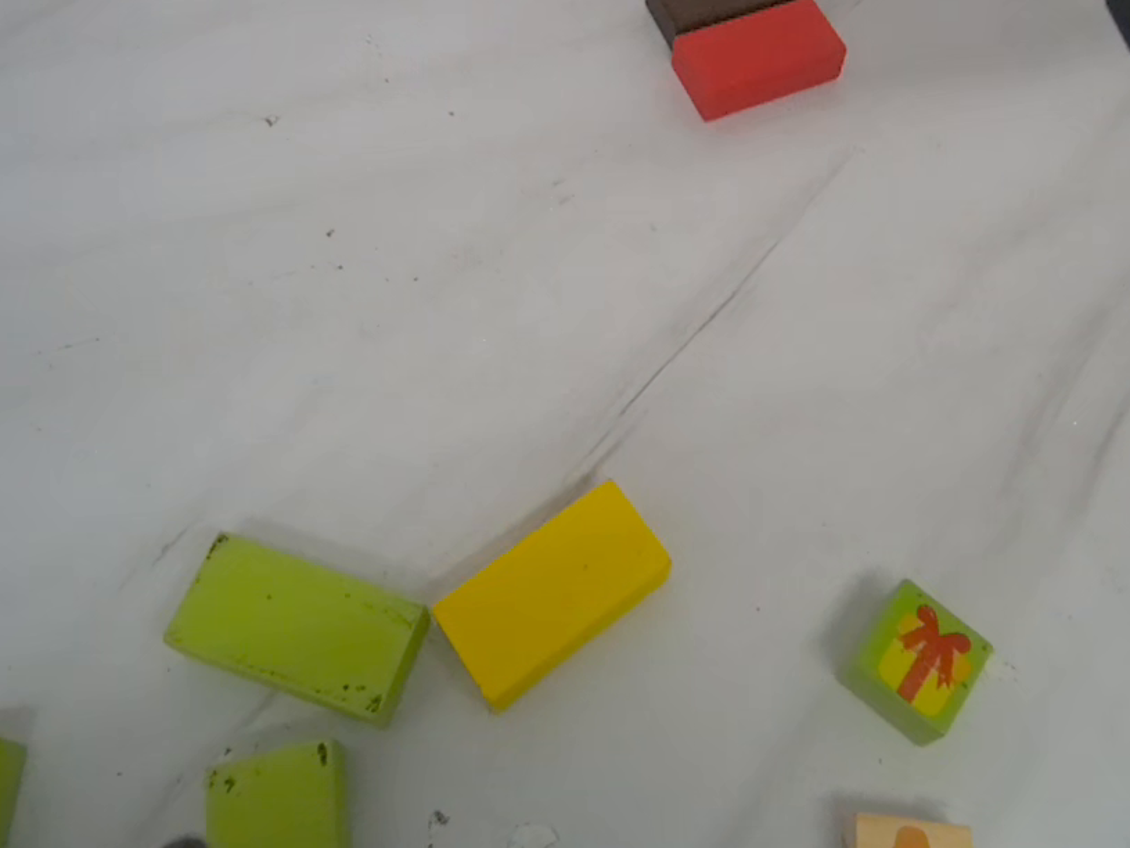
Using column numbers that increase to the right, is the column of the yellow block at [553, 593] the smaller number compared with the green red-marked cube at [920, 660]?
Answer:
Yes.
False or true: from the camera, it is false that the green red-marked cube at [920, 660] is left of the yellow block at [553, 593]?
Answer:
True.
